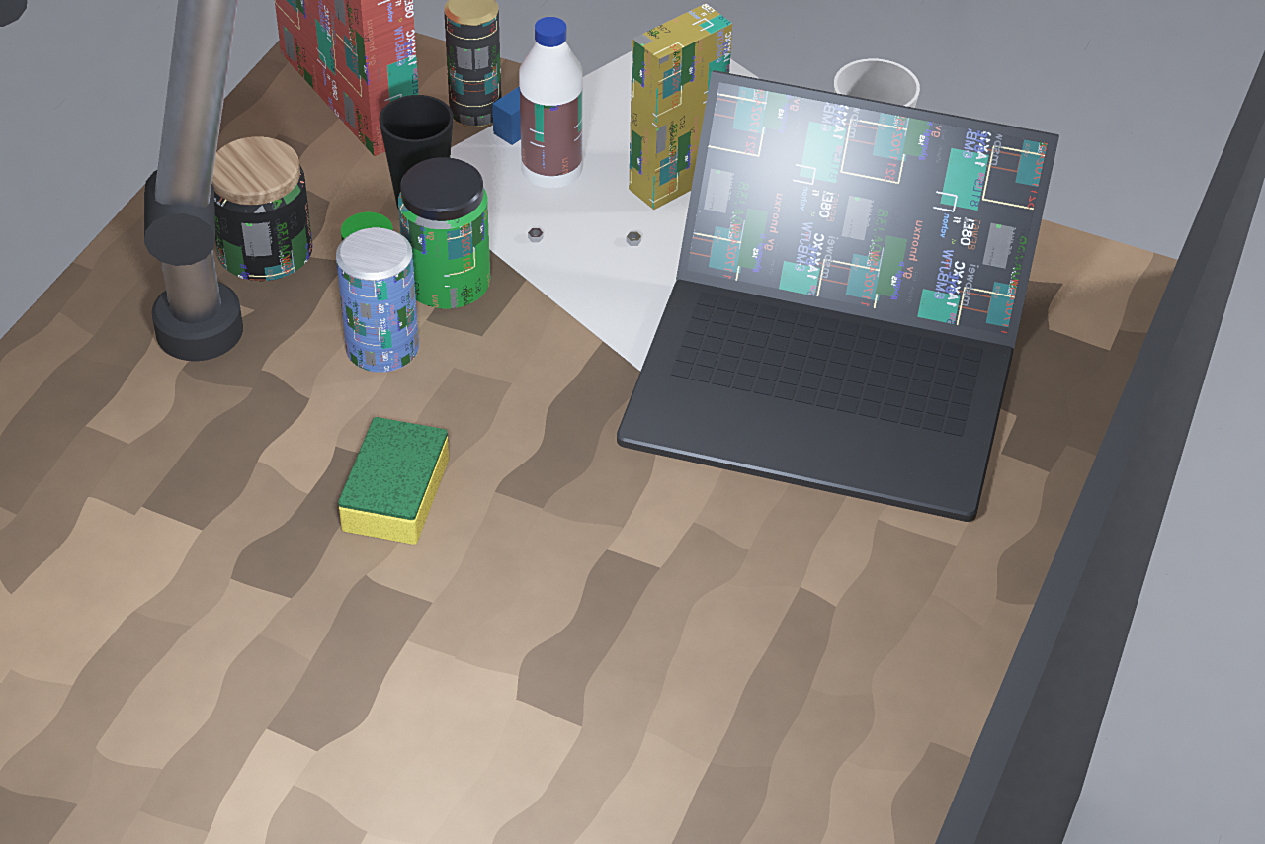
Between pixel (681, 272) and the jar at (446, 231), what's the distance (m)? No need to be exact.
=> 0.2 metres
dist the laptop at (845, 295) to the can at (472, 59) (m)? No need to be exact.
=> 0.4 metres
I want to know how far the jar at (446, 231) is from the camera. Use m. No need to be exact.
=> 2.0 metres
need distance pixel (245, 54) to the sponge at (393, 480)
Use m. No need to be exact.
=> 2.1 metres
What's the z-distance of the laptop at (845, 295) from the camera (m)? No need to be exact.
=> 2.0 metres
